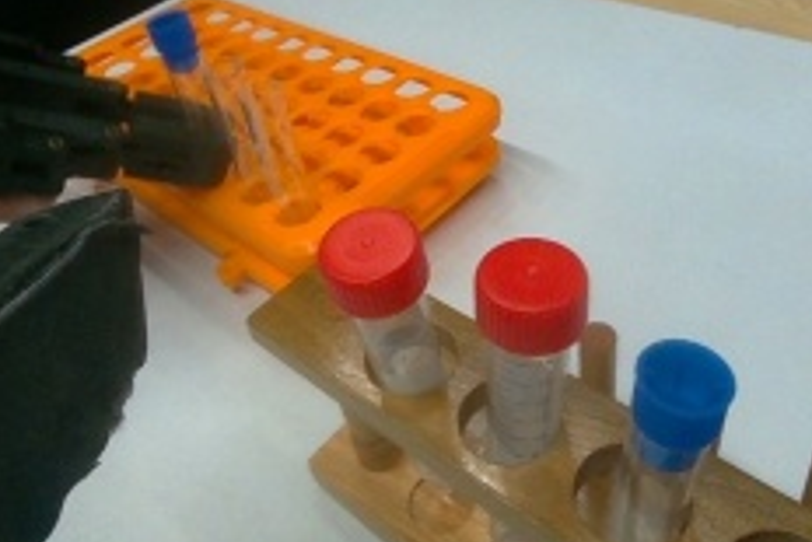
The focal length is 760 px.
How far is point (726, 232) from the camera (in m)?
0.319
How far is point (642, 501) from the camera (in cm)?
13.8
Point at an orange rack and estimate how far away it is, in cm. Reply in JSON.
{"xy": [393, 124], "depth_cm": 33.1}
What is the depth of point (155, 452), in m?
0.273
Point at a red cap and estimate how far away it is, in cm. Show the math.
Location: (530, 274)
Edges: (532, 239), (532, 354)
Size in pixels = 354 - 239 = 115 px
Actual size ≈ 2.1 cm
Distance = focal length · actual size / size in pixels = 760 · 2.1 / 115 = 13.9 cm
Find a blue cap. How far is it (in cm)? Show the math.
Location: (684, 375)
Edges: (670, 471), (691, 343)
Size in pixels = √((691 - 670)² + (471 - 343)²) = 130 px
Actual size ≈ 2.2 cm
Distance = focal length · actual size / size in pixels = 760 · 2.2 / 130 = 12.9 cm
